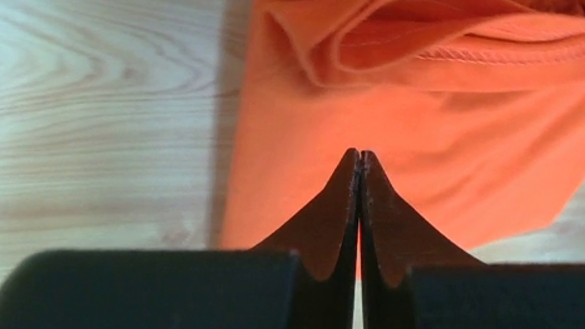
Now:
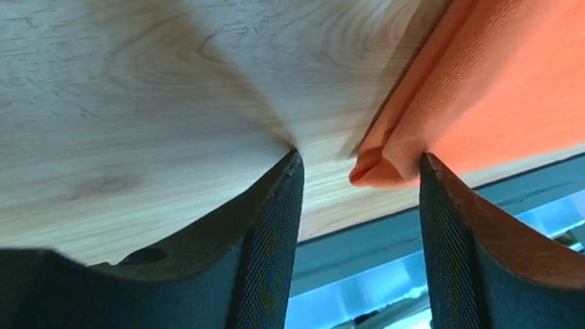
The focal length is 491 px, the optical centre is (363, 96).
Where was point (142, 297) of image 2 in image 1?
on the gripper
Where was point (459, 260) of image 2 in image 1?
on the gripper
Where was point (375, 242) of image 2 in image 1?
out of view
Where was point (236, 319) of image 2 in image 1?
on the gripper
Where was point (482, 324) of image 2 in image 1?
on the gripper
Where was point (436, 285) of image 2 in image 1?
on the gripper
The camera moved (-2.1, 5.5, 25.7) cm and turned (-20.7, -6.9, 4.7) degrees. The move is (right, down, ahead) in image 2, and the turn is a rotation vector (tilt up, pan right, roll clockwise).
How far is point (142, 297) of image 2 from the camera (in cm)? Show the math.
Same point in image 1: it moves with the camera, so can't triangulate
Estimated depth ≈ 4.4 cm
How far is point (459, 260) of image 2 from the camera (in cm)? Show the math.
Same point in image 1: it moves with the camera, so can't triangulate
Estimated depth ≈ 8.4 cm
